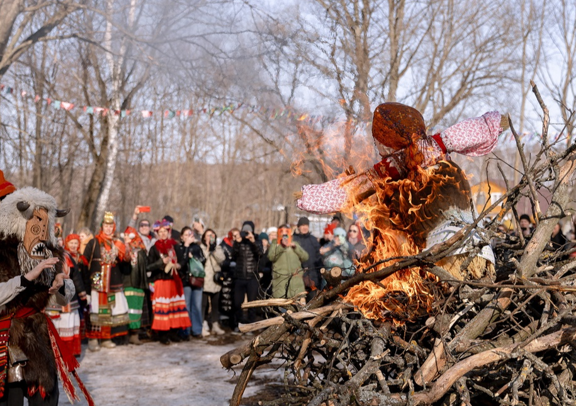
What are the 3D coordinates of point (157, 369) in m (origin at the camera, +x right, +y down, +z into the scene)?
(-1.60, 2.05, 7.69)

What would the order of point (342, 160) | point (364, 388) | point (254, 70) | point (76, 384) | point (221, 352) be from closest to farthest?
point (364, 388)
point (342, 160)
point (76, 384)
point (221, 352)
point (254, 70)

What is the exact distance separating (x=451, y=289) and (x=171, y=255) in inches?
277

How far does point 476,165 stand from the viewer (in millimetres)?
5546

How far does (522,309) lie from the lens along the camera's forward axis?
2.95 meters

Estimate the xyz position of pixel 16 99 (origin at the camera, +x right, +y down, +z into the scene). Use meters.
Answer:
(-7.55, -2.88, 17.61)

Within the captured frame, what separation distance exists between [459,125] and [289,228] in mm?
7687

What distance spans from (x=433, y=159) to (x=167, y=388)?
14.8ft

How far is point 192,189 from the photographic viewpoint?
31710 millimetres

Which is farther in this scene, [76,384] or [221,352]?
[221,352]

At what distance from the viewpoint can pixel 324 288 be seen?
3.32 m

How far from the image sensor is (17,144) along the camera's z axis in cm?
1888

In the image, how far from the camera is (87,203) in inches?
584

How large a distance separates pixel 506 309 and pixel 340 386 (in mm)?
1021

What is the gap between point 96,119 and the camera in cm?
1628

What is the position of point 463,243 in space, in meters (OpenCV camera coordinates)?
(0.85, 0.20, 3.04)

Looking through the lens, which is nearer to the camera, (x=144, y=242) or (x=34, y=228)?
(x=34, y=228)

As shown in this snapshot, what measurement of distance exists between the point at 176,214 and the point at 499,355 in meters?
27.3

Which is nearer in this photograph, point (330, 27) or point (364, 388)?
point (364, 388)

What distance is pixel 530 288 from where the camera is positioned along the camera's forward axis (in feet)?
9.63

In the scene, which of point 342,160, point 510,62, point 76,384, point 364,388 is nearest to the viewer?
point 364,388

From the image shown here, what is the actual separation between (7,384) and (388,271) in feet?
7.98

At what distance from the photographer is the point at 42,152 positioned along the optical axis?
18.7 meters
